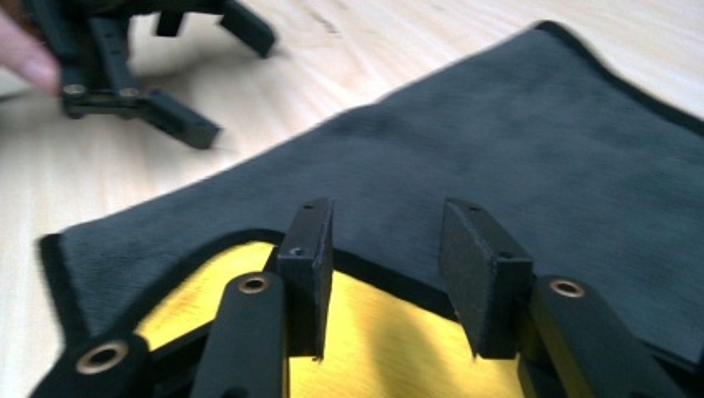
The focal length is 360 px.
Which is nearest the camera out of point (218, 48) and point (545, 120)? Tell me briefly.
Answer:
Should be point (545, 120).
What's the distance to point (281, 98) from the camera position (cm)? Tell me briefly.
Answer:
It's 23.7 cm away.
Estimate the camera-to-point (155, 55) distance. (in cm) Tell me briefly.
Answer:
29.5 cm.
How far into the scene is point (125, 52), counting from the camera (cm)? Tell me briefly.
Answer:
Close to 19.2 cm.
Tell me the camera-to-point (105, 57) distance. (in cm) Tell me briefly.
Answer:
Approximately 18.4 cm.
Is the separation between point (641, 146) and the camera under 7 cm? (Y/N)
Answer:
N
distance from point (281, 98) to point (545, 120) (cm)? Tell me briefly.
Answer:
roughly 15.7 cm
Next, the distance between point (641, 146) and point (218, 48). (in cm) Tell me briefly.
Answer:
Roughly 28.6 cm.
